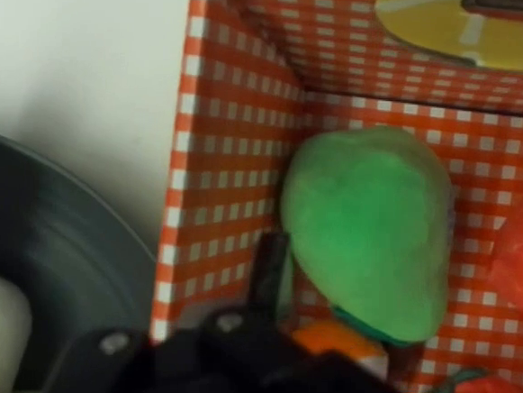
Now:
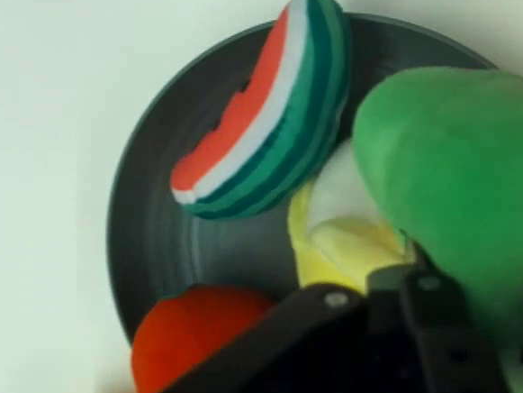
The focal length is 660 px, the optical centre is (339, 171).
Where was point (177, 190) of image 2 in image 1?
out of view
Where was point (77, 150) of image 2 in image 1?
out of view
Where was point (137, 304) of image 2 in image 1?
out of view
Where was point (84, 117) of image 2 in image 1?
out of view
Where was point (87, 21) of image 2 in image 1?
out of view
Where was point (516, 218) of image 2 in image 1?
moved
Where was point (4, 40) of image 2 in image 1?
out of view
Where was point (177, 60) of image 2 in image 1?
out of view
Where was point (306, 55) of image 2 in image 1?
out of view
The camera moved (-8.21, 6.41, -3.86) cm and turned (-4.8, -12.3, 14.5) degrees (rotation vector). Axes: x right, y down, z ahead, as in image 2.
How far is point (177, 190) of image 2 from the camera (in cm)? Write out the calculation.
Same point in image 1: out of view, so can't triangulate
Depth by eye ≈ 33.5 cm
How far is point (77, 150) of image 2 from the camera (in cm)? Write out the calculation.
Same point in image 1: out of view, so can't triangulate
Depth by eye ≈ 39.5 cm
